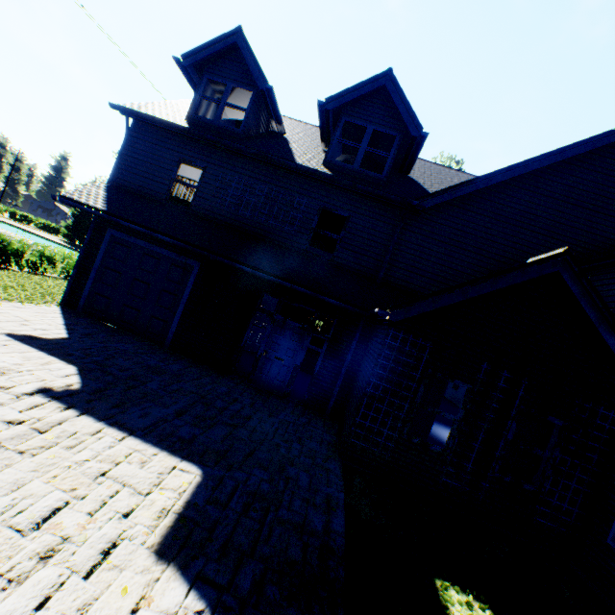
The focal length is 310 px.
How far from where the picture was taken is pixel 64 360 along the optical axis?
6461 millimetres

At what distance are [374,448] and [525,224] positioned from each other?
7.77 meters

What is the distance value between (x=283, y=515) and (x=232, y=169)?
9.61 meters

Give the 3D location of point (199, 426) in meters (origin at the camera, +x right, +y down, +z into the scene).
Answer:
(-2.07, 2.28, 5.90)

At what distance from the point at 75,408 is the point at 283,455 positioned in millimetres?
3665

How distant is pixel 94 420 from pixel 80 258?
772cm

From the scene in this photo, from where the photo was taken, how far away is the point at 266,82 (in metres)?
9.62

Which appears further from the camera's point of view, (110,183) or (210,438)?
(110,183)

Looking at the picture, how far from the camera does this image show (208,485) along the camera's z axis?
4395 millimetres

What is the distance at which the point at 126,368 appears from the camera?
286 inches

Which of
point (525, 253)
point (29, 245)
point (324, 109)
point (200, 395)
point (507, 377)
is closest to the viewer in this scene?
point (507, 377)

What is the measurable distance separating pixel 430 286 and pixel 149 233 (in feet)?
27.2

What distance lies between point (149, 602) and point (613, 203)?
43.3ft

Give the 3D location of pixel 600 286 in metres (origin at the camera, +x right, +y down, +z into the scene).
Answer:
(7.72, -0.55, 8.12)

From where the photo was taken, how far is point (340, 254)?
955 cm

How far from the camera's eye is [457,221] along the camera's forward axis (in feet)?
30.3

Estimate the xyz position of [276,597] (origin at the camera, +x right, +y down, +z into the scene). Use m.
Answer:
(-0.33, 3.07, 3.25)

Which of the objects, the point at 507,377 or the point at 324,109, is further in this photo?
the point at 324,109

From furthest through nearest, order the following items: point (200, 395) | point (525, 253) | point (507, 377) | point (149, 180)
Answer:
point (149, 180) > point (525, 253) > point (200, 395) > point (507, 377)

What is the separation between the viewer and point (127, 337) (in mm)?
9586

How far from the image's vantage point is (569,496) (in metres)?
6.33

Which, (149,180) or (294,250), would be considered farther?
(149,180)

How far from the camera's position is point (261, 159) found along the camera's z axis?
978cm
